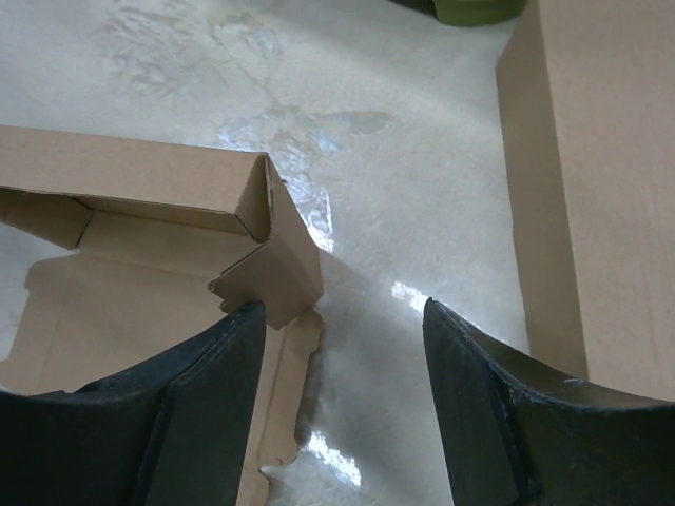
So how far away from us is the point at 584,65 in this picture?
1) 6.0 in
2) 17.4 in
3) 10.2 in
1
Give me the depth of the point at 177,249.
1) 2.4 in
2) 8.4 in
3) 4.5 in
2
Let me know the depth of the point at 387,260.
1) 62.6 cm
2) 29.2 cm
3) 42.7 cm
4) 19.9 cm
4
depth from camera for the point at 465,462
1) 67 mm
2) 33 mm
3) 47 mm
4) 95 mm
4
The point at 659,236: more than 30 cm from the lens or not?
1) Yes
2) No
2
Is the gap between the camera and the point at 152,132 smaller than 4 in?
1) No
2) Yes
1
